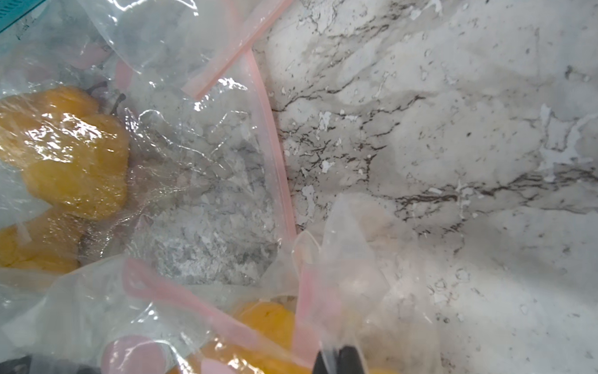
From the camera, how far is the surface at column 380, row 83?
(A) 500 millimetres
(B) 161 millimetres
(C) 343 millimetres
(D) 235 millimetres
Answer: (B)
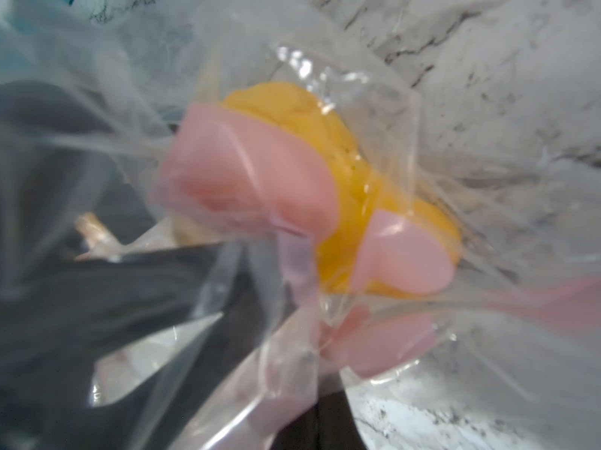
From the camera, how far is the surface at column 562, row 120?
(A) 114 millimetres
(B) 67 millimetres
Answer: (B)
